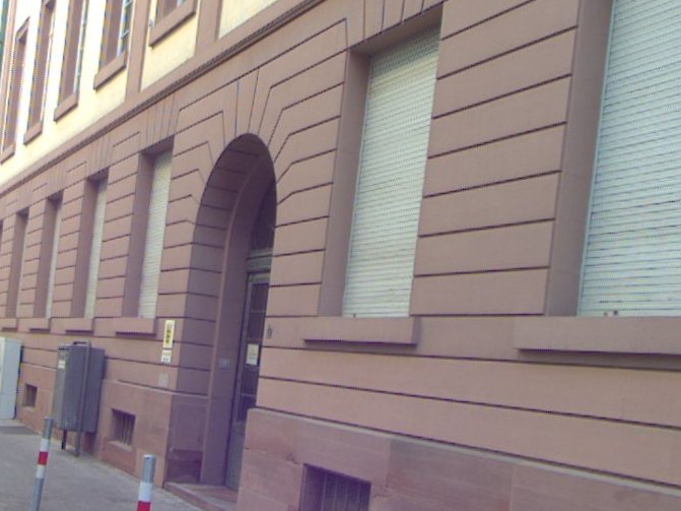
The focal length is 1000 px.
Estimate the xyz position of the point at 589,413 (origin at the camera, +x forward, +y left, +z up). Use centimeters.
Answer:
(574, -131, -84)

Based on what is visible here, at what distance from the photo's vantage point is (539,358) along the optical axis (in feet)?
20.2

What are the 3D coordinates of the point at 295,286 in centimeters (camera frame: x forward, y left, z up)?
(894, 41, -26)

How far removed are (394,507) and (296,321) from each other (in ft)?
7.41

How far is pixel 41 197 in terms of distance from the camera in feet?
60.7

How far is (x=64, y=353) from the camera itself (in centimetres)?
1332

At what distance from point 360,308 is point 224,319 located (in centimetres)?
324

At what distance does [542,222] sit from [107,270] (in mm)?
8890

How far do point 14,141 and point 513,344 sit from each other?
1904 cm

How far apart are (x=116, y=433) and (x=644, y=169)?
8.59m

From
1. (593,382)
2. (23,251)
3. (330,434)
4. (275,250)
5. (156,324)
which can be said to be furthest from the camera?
(23,251)

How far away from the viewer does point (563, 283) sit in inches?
245

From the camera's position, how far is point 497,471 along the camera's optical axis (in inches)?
244

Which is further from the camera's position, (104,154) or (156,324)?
(104,154)

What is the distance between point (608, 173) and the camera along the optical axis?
6.28 meters

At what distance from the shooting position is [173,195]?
12.0 m

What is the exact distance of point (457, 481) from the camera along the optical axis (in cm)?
652

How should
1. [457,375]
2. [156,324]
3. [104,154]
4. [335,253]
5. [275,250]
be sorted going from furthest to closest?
1. [104,154]
2. [156,324]
3. [275,250]
4. [335,253]
5. [457,375]

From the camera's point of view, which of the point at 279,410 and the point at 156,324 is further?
the point at 156,324

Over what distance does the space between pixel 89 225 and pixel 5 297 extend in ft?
18.8

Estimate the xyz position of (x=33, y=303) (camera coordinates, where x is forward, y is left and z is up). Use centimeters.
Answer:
(1789, 562, -79)

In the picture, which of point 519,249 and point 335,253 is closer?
point 519,249

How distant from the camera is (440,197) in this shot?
7276 millimetres
